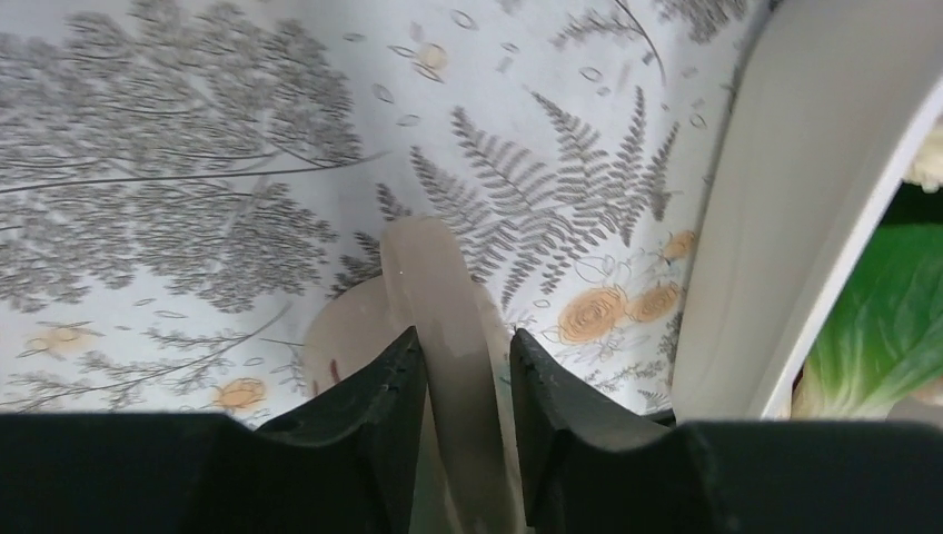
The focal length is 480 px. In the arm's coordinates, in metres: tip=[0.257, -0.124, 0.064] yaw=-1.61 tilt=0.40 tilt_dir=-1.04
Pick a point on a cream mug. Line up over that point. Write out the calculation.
Cream mug: pixel (427, 295)
Where the gripper would land: (466, 332)
Offset right in the picture ≈ -0.012 m
Offset up in the picture ≈ 0.021 m
Picture right, in the arm's axes = (cos(yaw), sin(yaw)) = (cos(-1.61), sin(-1.61)) = (-0.039, -0.999)
Picture up, in the arm's axes = (-sin(yaw), cos(yaw)) = (0.999, -0.039)
Move = offset right · picture right + offset up · picture up = -0.012 · (-0.039, -0.999) + 0.021 · (0.999, -0.039) = (0.021, 0.011) m
Target = tip + move = (0.257, -0.124) + (0.021, 0.011) = (0.278, -0.113) m
Distance to move = √(0.021² + 0.011²) = 0.024 m
Lined up already (within 0.02 m)? 0.024 ≥ 0.02, so no
